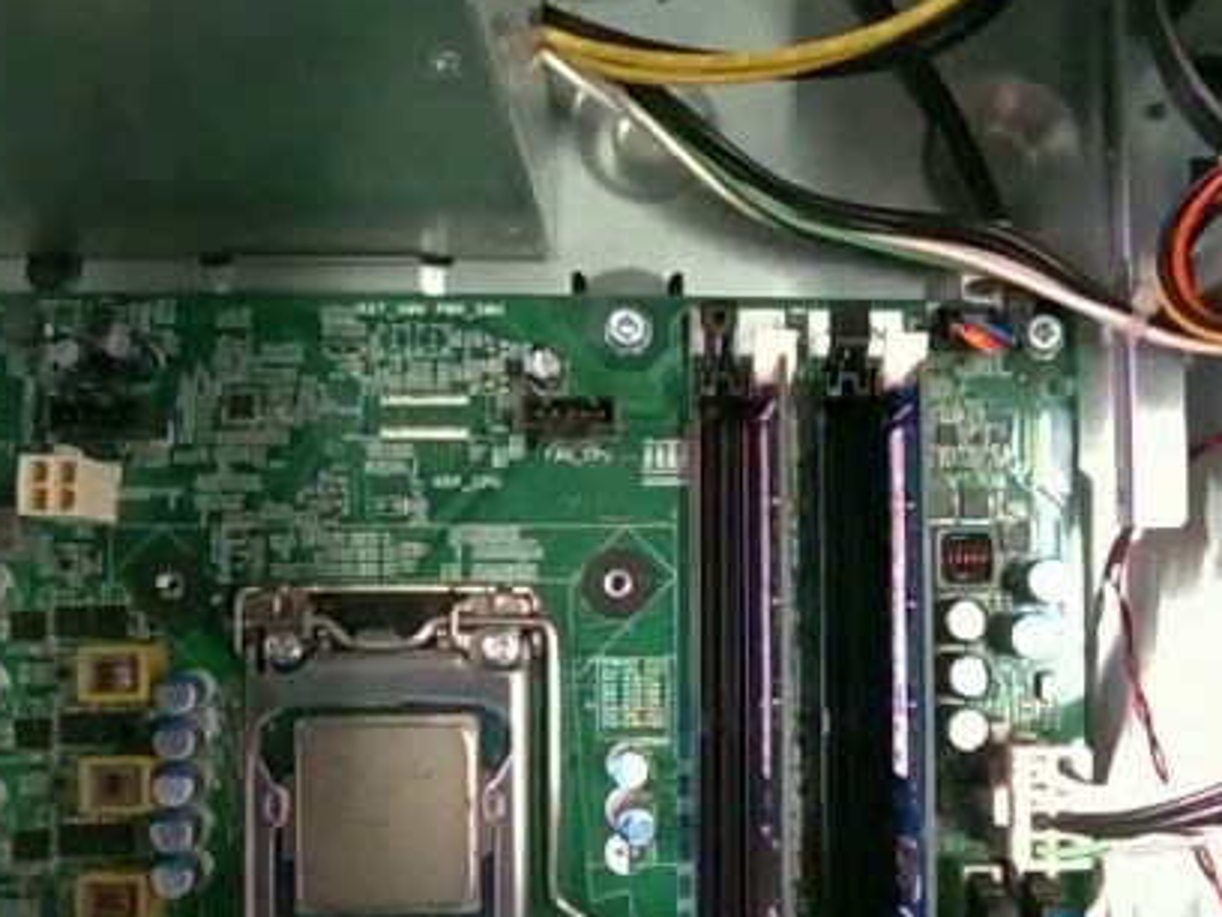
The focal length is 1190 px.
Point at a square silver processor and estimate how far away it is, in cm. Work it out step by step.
Position in the image: (387, 786)
Endpoints: (387, 717), (387, 915)
Size in pixels = 915 - 717 = 198 px
Actual size: about 3.2 cm
Distance = focal length * actual size / size in pixels = 1190 * 3.2 / 198 = 19.2 cm
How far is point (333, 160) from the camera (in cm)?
16.7
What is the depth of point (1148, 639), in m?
0.221
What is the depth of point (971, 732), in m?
0.193
